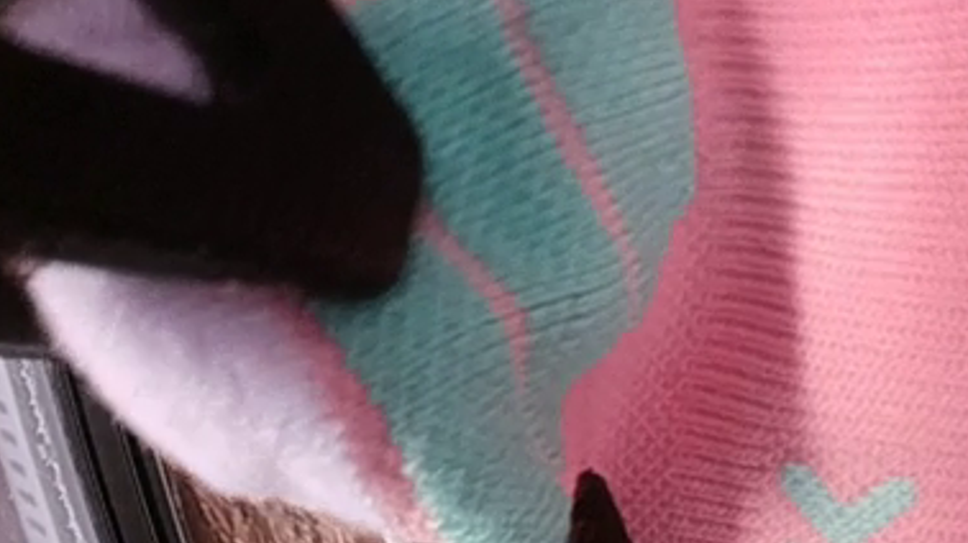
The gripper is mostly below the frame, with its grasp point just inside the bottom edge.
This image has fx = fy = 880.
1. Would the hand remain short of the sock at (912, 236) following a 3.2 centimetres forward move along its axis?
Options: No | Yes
No
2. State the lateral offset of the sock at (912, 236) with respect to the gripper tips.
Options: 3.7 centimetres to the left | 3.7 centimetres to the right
3.7 centimetres to the right
